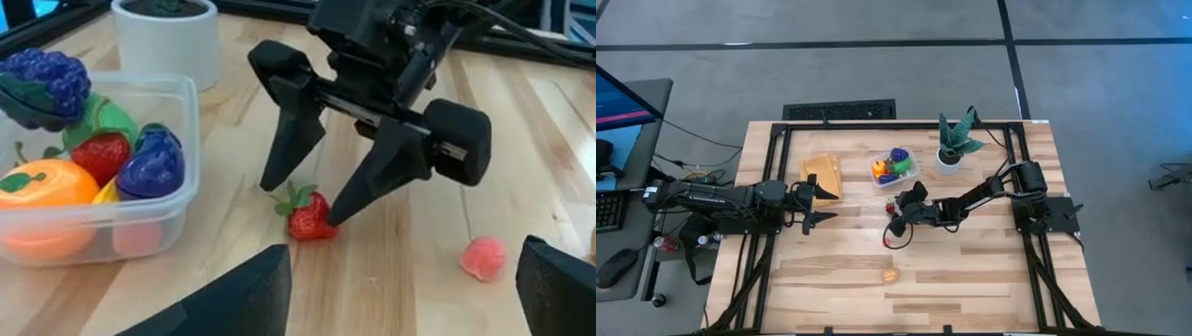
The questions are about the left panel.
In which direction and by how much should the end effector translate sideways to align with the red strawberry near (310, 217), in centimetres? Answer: 4 left
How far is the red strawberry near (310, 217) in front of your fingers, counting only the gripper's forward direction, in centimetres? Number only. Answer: 17
